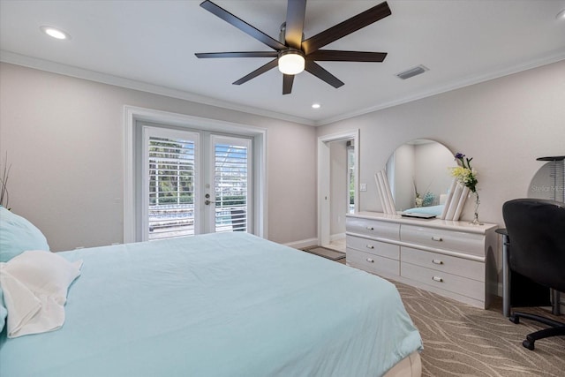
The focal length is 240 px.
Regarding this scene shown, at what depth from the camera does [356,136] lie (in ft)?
13.8

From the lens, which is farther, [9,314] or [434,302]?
[434,302]

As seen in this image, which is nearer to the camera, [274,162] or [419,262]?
[419,262]

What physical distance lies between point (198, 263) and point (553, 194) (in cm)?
343

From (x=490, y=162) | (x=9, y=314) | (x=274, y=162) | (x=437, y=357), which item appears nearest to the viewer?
(x=9, y=314)

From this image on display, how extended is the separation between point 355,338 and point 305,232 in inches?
149

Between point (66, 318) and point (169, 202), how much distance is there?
104 inches

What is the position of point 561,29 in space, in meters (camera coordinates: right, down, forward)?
(2.33, -1.33, 2.00)

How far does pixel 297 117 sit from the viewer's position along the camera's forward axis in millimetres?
4625

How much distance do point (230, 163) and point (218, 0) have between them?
2668 millimetres

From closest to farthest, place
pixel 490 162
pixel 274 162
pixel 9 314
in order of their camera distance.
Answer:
1. pixel 9 314
2. pixel 490 162
3. pixel 274 162

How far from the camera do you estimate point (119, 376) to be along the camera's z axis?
2.32ft

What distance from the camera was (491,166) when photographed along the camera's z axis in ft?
9.13

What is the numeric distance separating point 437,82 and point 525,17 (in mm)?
1188

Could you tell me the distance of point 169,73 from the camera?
112 inches

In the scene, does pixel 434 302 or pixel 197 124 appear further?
pixel 197 124

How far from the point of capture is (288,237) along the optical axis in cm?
459

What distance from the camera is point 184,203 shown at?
12.0 ft

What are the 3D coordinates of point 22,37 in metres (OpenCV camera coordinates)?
(-2.31, -1.34, 2.13)

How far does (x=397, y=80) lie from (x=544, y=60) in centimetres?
133

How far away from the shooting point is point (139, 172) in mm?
3373

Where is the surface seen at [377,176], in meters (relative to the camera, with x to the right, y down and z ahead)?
(1.51, -0.20, 3.81)

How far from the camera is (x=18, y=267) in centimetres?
109
